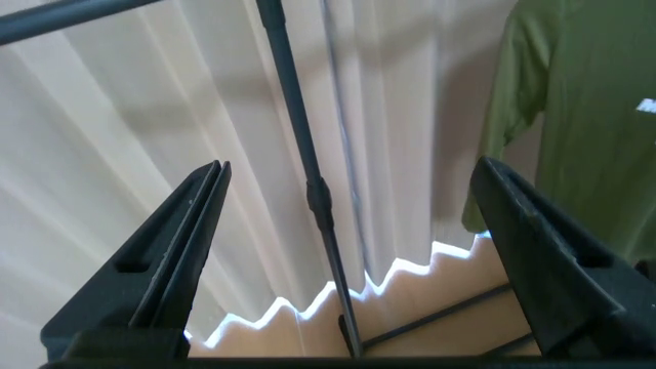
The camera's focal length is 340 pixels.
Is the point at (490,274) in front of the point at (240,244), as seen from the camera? No.
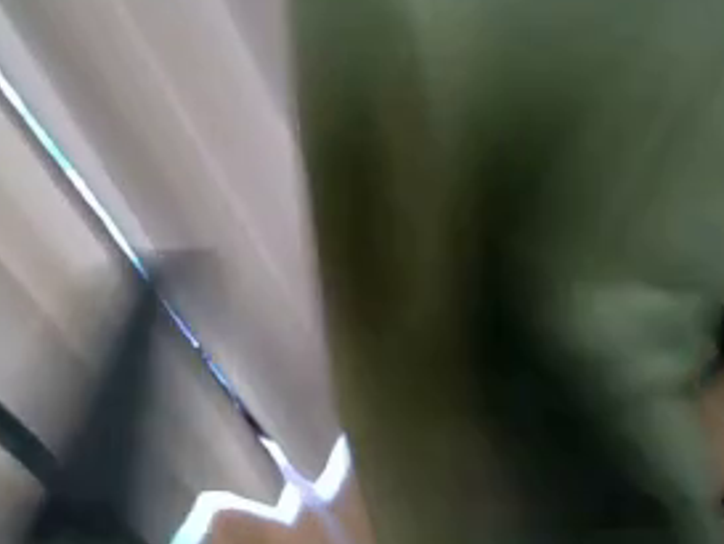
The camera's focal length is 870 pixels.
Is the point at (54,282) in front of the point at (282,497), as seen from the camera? Yes.
